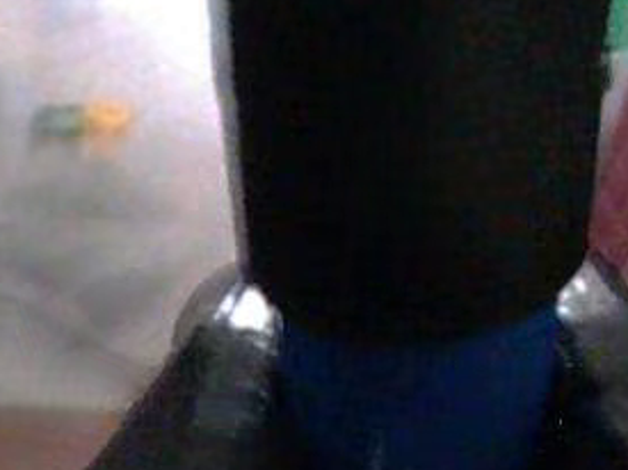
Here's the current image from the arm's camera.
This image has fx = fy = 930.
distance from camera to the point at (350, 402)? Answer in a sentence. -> I'd estimate 6.4 cm.
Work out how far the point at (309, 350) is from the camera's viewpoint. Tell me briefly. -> Maybe 6.5 cm.
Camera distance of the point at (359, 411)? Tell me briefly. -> About 6.4 cm from the camera.
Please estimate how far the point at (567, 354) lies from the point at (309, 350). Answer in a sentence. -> I'd say 2.1 cm.
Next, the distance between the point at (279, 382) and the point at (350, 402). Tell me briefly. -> 0.7 cm or so.
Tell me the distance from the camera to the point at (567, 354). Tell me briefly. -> Around 7.1 cm.
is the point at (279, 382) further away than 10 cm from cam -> No
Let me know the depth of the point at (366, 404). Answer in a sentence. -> I'd estimate 6.4 cm.
